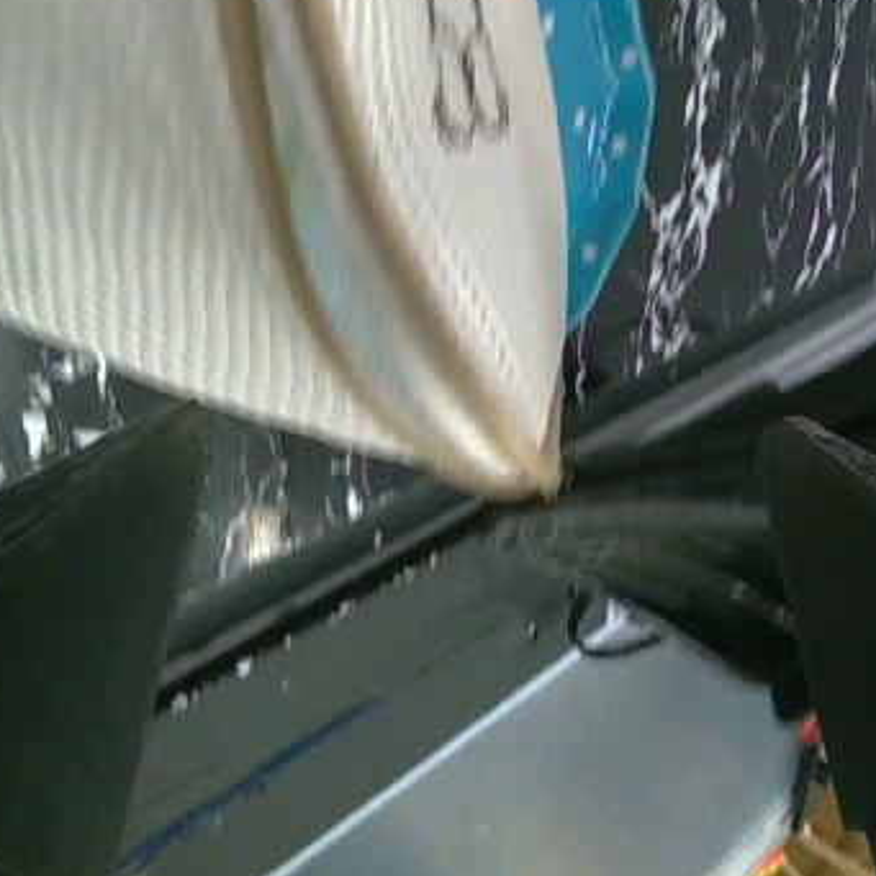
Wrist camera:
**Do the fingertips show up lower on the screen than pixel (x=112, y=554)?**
no

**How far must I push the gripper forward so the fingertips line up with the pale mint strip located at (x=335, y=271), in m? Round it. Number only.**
0.03

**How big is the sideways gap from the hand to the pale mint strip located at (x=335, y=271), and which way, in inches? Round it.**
1 left

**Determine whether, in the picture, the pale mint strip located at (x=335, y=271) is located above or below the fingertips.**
above

